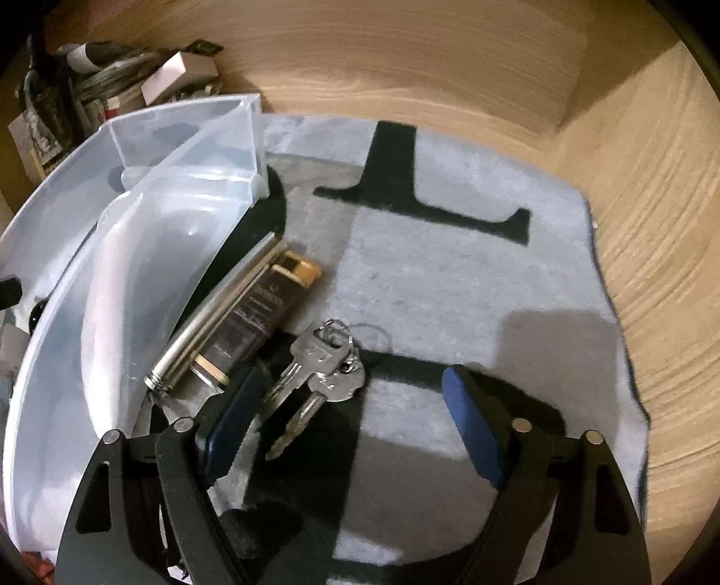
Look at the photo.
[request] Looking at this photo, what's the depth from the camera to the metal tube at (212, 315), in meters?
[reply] 0.121 meters.
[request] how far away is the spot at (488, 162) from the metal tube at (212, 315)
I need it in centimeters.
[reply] 25.5 centimeters.
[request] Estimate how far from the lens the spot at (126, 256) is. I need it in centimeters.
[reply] 11.2 centimeters.
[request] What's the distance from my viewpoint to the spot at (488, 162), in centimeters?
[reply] 21.6 centimeters.
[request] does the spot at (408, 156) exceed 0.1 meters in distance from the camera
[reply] Yes.
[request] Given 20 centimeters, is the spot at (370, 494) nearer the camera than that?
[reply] Yes.
